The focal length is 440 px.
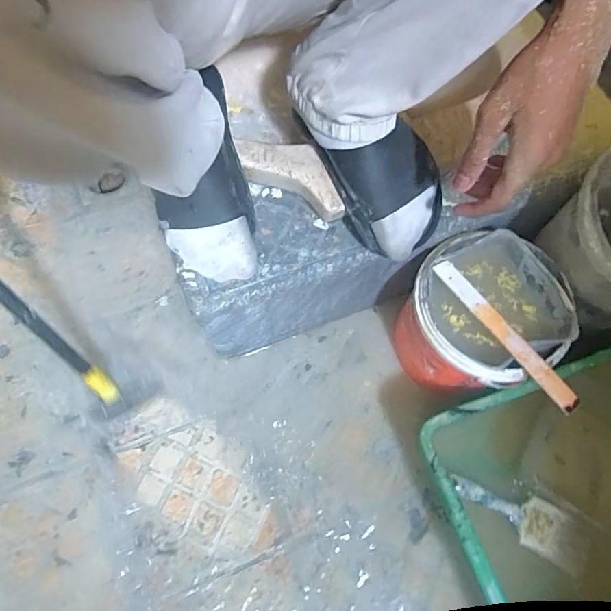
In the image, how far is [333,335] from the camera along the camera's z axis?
70.7 centimetres

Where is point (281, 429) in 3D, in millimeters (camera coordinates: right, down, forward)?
(-35, 183, 649)

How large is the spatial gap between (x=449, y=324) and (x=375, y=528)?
30.5 cm

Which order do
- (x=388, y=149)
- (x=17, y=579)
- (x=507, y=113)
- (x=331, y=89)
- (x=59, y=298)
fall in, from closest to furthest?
(x=507, y=113) → (x=331, y=89) → (x=388, y=149) → (x=17, y=579) → (x=59, y=298)

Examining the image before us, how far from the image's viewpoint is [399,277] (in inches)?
24.95

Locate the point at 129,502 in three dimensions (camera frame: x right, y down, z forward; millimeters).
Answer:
(-242, 271, 607)

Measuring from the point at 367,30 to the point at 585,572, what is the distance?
0.677m

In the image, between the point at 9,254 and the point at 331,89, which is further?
the point at 9,254

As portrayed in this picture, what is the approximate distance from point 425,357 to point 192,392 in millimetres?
341

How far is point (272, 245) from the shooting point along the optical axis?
53.0cm

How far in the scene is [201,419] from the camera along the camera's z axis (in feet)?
2.129

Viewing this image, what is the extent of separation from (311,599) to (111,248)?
0.609 metres

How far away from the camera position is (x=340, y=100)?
0.412m

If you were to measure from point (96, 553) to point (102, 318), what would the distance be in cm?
32.9

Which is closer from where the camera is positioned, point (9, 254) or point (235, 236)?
point (235, 236)

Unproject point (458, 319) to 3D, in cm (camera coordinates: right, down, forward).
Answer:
(18.5, 1.7, 53.3)

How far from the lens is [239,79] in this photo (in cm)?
61.8

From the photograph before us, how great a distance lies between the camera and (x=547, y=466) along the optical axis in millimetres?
611

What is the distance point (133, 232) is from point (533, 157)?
0.623 m

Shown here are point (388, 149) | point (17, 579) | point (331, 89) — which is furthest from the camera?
point (17, 579)

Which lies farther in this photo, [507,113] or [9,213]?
[9,213]

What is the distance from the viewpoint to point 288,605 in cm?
57.4

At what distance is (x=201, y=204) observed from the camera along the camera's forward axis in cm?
47.2
